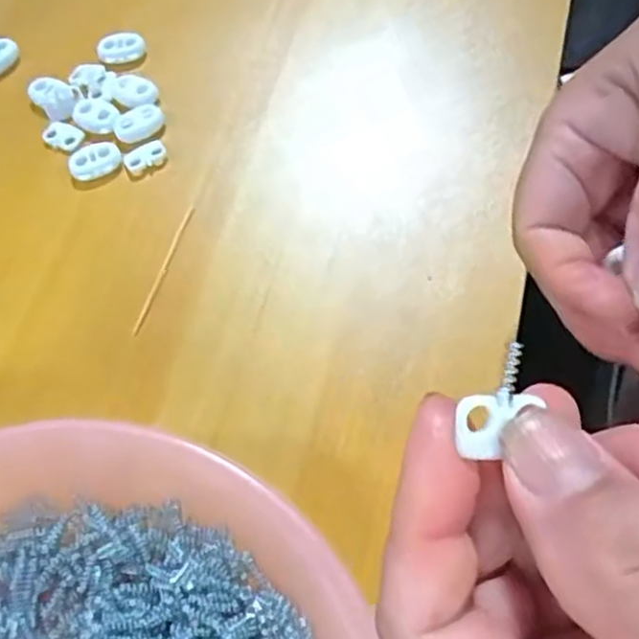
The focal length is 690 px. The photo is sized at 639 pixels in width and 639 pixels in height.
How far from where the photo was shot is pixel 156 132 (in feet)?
0.99

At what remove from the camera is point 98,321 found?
0.27 m

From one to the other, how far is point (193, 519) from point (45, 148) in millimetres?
190

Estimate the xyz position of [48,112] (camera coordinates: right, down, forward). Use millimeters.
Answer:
(-123, -94, 311)

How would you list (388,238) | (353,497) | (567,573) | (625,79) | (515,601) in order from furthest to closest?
(388,238) > (353,497) > (625,79) > (515,601) > (567,573)

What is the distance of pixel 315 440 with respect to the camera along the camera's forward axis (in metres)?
0.23

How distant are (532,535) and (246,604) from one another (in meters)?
0.10

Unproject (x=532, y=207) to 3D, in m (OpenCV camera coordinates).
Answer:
(0.063, -0.033, 0.209)

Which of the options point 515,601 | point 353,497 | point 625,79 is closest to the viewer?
point 515,601

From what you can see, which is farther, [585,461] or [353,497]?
[353,497]

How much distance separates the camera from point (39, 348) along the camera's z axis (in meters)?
0.26

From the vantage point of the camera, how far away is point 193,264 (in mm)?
275

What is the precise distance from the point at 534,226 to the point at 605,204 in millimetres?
26

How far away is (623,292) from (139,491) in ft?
0.50

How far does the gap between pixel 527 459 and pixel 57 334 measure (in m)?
0.20

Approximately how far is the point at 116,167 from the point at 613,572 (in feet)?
0.82

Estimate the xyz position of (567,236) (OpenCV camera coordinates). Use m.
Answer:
(0.072, -0.024, 0.205)

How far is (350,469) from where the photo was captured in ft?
0.74

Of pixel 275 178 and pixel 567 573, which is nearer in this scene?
pixel 567 573

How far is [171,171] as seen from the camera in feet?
0.97

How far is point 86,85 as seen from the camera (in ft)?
1.04

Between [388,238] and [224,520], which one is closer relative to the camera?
[224,520]

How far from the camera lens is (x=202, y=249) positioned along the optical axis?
0.28 metres
